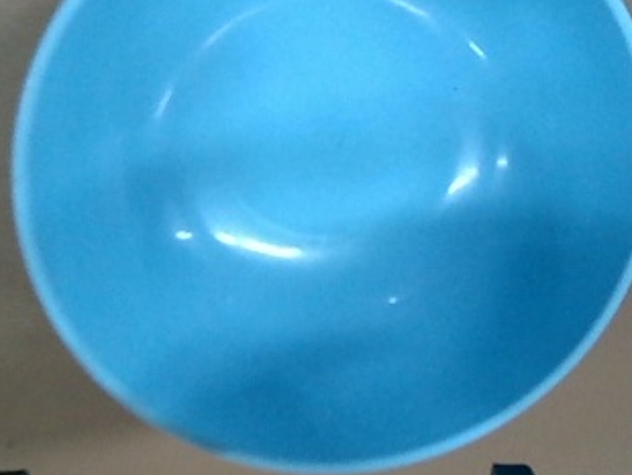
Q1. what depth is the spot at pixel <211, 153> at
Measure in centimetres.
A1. 19.4cm

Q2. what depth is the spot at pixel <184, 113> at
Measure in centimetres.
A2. 18.8cm

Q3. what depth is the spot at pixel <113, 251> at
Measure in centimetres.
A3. 17.5cm

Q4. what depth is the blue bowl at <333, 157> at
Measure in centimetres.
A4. 20.2cm

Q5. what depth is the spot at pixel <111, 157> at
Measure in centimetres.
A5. 17.3cm

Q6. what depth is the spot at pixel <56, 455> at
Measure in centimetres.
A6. 23.8cm

